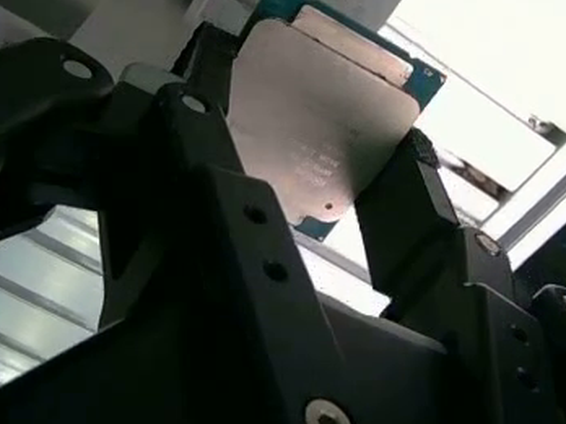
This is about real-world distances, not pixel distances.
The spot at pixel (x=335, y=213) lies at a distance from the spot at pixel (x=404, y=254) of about 2.8 cm.
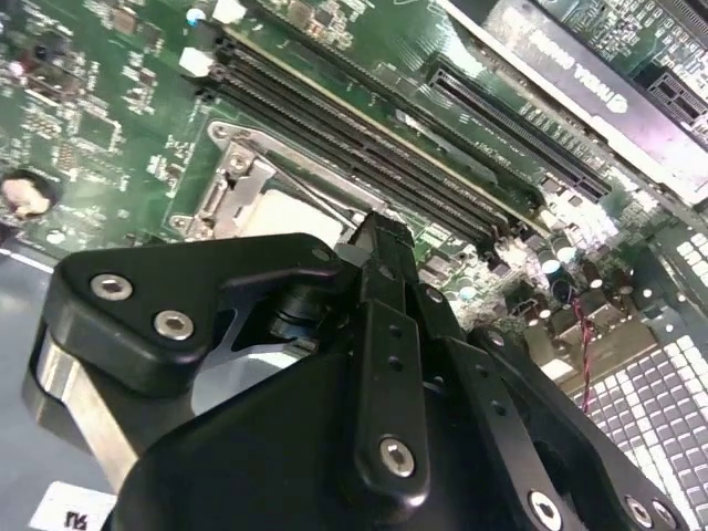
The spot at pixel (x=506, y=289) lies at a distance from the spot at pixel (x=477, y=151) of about 8.5 cm.
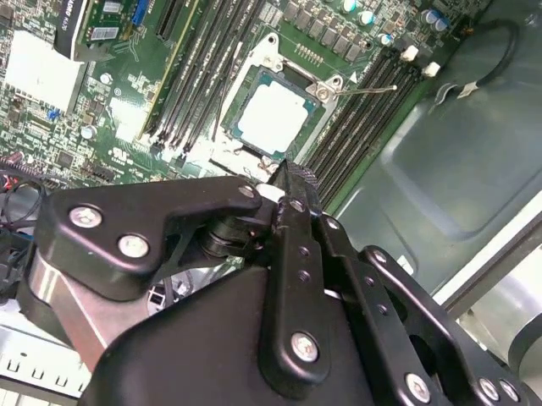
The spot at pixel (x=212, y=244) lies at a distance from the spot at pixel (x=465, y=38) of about 24.6 cm.
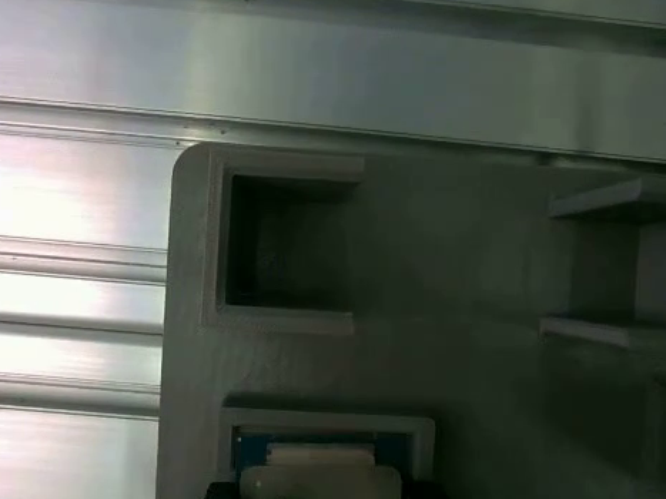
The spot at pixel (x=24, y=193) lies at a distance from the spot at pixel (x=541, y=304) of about 15.2 cm.
